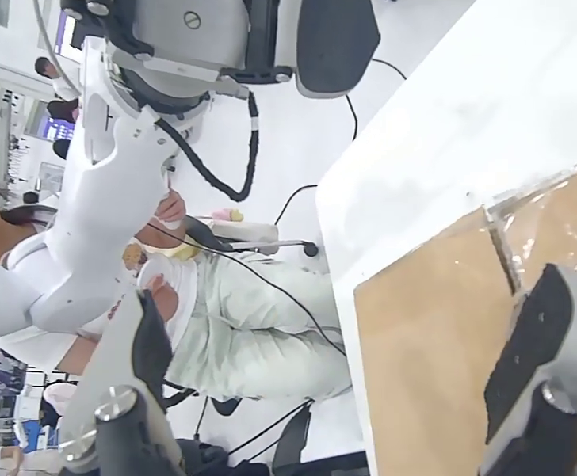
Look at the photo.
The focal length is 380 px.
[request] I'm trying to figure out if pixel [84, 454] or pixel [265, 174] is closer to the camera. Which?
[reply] Pixel [84, 454] sits closer.
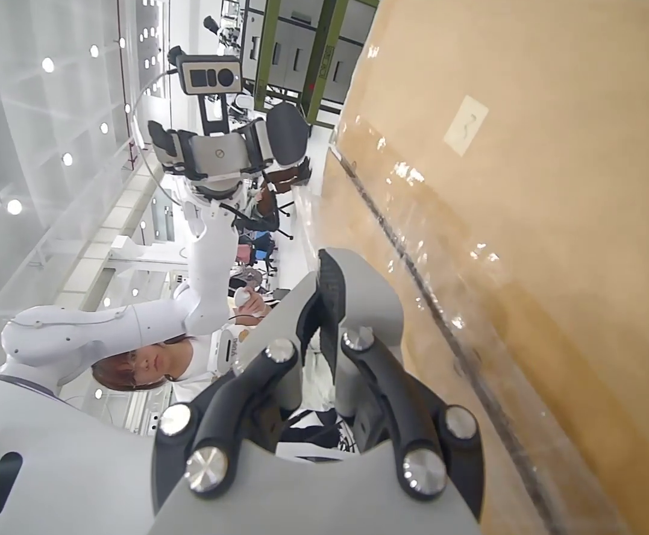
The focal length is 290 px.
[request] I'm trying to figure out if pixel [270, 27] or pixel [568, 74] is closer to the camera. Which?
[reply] Pixel [568, 74] sits closer.
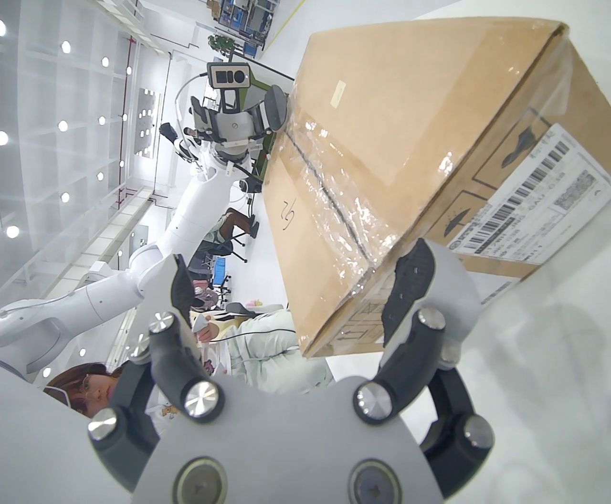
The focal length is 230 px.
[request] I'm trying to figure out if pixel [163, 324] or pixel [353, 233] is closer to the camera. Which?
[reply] Pixel [163, 324] sits closer.
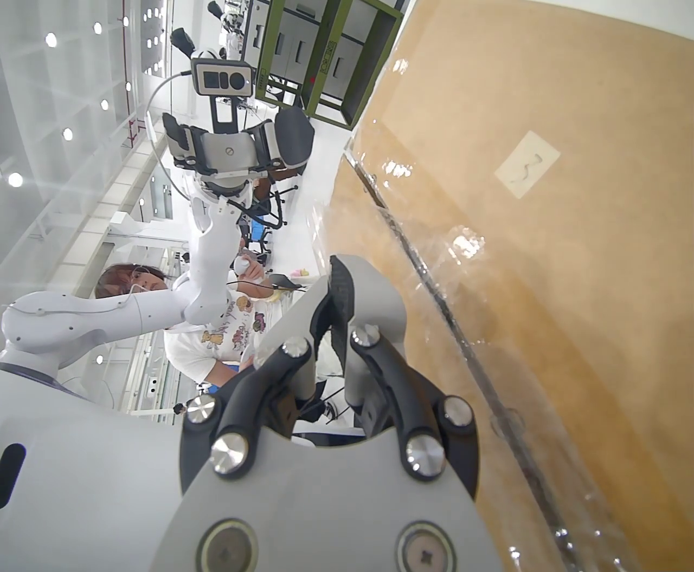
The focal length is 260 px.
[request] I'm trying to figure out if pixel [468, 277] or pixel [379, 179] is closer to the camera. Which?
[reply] Pixel [468, 277] sits closer.
